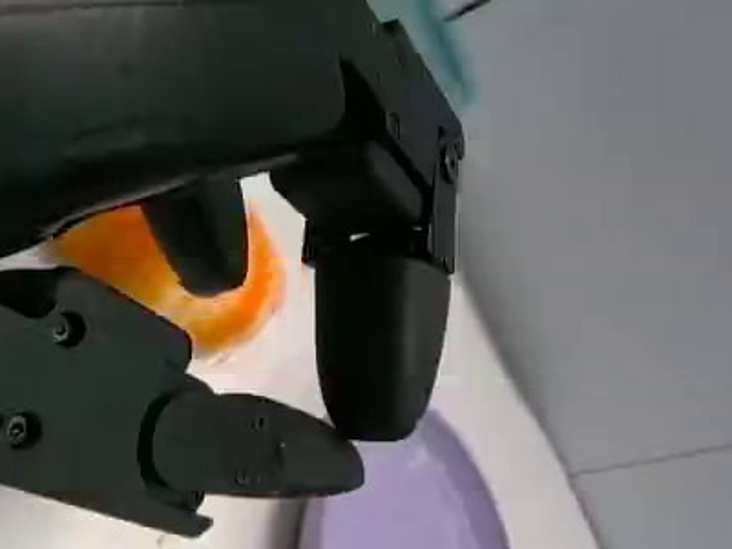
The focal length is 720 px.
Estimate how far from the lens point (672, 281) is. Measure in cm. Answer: ~49.8 centimeters.
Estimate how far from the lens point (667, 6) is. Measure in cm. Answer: ~43.8 centimeters.
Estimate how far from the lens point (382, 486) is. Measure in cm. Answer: ~33.2 centimeters.
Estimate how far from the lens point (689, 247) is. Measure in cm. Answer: ~48.4 centimeters.
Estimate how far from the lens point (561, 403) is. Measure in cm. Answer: ~55.9 centimeters.
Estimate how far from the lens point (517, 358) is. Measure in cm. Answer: ~55.8 centimeters.
